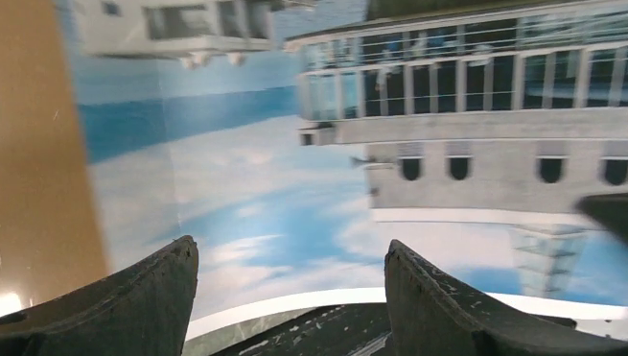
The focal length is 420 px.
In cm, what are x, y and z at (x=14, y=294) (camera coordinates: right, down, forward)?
(-18.6, 7.2, 24.9)

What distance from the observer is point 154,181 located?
0.305 metres

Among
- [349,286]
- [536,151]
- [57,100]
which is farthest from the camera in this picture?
[349,286]

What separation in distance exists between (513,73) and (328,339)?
1.023 feet

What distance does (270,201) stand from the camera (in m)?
0.341

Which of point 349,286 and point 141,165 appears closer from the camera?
point 141,165

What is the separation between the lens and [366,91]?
1.006 ft

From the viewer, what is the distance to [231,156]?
329mm

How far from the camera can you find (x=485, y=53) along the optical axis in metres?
0.278

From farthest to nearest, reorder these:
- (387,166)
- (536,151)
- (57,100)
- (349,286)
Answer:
(349,286), (387,166), (536,151), (57,100)

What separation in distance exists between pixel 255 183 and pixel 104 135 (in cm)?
11.6

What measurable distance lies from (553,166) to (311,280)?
20.7 cm

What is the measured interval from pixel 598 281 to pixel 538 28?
0.182 m

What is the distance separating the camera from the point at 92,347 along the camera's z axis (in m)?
0.073

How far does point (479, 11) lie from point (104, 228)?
0.953ft

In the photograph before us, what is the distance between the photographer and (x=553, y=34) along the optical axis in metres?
0.264

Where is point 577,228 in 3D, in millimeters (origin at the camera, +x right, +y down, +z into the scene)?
(184, 35, 287)

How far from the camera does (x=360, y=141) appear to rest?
0.317 metres

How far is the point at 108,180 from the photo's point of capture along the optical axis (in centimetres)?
28.3

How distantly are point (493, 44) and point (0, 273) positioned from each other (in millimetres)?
342

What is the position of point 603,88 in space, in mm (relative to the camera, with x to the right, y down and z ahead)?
(181, -56, 262)

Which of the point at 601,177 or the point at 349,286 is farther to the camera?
the point at 349,286

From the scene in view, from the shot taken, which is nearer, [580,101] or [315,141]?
[580,101]
